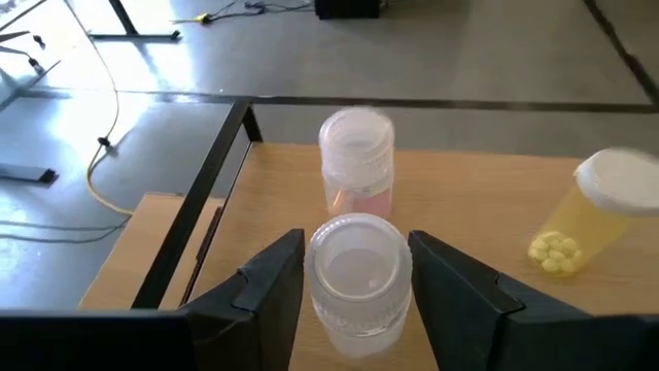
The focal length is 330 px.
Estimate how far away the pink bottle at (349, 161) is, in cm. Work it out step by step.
Physical size ~ 3.1 cm
Edge pixels: (322, 161), (394, 163)
Apparent size = sqrt((394 - 322)**2 + (163 - 161)**2) = 72 px
Distance = focal length * physical size / apparent size = 330 * 3.1 / 72 = 14.2 cm
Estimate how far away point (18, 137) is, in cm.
192.9
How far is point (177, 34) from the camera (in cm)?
248.7
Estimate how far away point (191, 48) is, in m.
2.367
